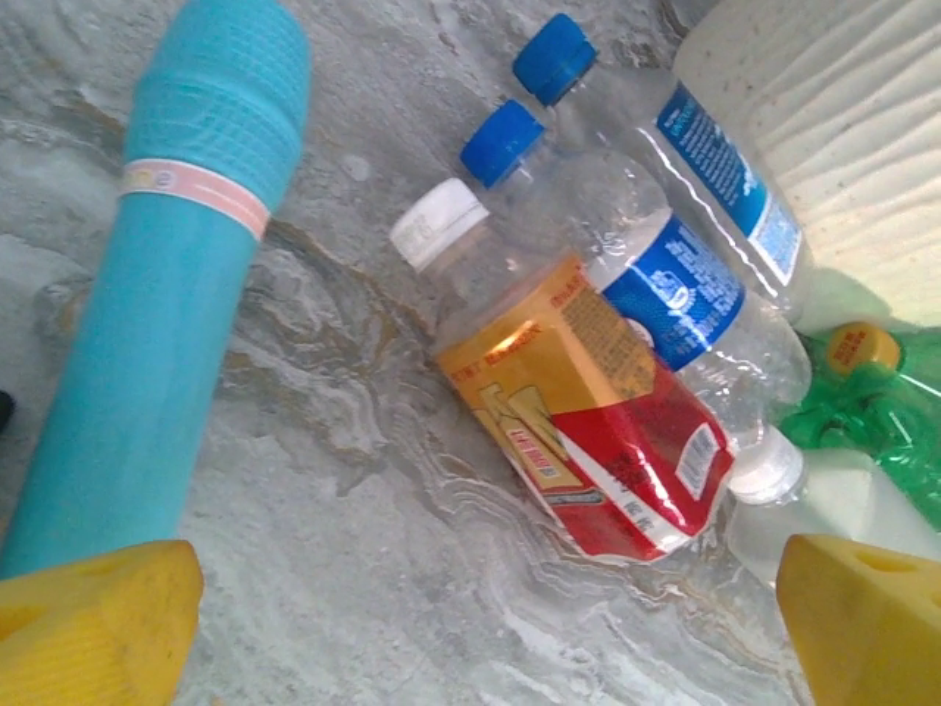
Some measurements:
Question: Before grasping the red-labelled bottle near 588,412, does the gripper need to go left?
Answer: No

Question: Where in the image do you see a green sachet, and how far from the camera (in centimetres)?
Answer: No green sachet visible

